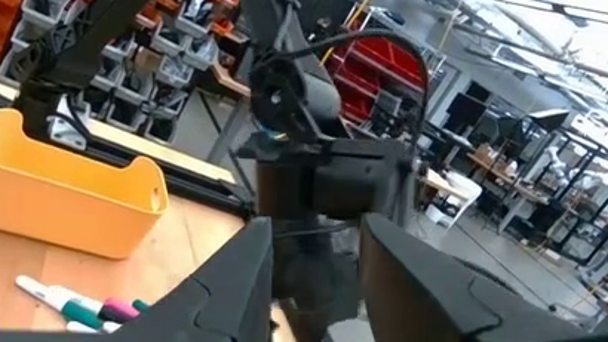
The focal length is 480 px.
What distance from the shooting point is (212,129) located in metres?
3.533

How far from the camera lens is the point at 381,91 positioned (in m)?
4.829

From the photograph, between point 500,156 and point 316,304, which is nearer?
point 316,304

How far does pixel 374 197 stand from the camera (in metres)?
0.358

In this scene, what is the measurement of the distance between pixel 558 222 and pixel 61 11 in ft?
16.320

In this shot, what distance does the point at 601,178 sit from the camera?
5.046 metres

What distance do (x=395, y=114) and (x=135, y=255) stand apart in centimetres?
445.7

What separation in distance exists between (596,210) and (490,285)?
5713 mm

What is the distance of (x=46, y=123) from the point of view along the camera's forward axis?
62.6cm

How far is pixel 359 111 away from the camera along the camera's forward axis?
4.877 metres

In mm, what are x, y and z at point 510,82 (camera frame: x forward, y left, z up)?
(5304, -2228, 971)

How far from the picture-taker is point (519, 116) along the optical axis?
515.9 cm

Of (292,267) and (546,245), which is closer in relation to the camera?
(292,267)

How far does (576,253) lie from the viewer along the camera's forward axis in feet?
16.393

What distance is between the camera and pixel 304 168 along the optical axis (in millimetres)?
388

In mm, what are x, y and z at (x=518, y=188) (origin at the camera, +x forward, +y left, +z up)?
(5194, -2236, -180)

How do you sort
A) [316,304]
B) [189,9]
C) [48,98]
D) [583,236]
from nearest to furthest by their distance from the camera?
[316,304] → [48,98] → [189,9] → [583,236]

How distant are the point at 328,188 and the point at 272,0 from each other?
7.21 inches

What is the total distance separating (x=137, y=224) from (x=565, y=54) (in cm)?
560.8

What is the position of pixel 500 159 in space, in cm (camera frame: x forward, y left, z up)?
(519.5, -205.9, 13.2)

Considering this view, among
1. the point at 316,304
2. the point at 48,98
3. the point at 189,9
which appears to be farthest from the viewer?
the point at 189,9

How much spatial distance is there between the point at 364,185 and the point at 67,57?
1.401ft

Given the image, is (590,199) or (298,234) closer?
(298,234)
